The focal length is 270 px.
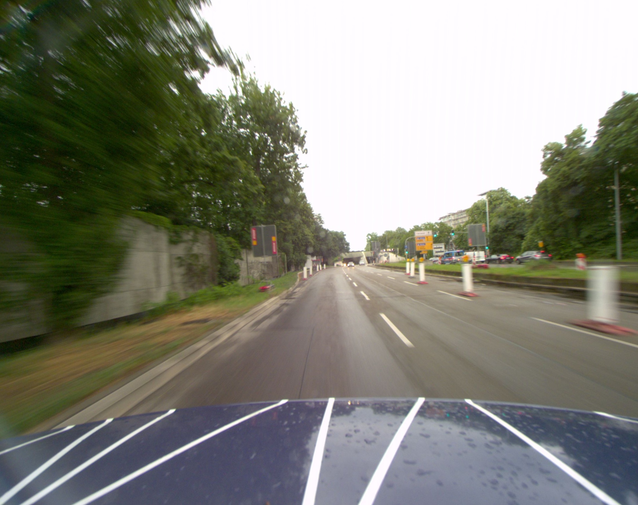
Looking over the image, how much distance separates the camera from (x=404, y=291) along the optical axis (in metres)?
13.5

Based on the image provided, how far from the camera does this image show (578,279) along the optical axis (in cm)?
1045

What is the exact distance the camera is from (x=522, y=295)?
10963 mm

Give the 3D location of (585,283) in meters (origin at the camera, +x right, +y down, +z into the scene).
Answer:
(9.82, 1.15, 9.21)

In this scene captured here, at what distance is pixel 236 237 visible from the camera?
92.7ft

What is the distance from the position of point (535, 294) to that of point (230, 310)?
498 inches

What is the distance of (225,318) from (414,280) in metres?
15.5

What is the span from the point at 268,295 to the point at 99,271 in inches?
291

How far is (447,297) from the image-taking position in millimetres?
10814

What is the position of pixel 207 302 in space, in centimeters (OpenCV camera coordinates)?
(-444, 204, 1085)

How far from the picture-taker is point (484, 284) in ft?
49.7

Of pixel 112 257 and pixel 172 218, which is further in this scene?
pixel 172 218

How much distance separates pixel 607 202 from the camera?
99.4ft

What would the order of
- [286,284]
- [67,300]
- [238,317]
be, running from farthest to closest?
1. [286,284]
2. [238,317]
3. [67,300]

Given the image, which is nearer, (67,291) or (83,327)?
(67,291)

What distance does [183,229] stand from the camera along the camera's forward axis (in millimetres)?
14823

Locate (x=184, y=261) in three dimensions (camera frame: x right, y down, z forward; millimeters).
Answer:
(-7204, 511, 14750)

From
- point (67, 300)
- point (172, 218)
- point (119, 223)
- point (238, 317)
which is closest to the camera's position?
point (67, 300)

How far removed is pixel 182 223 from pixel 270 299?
823 centimetres

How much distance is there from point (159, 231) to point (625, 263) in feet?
125

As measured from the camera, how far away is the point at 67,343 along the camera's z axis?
5706mm

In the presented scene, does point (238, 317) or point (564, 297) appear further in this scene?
point (564, 297)

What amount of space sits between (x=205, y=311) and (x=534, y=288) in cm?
1377
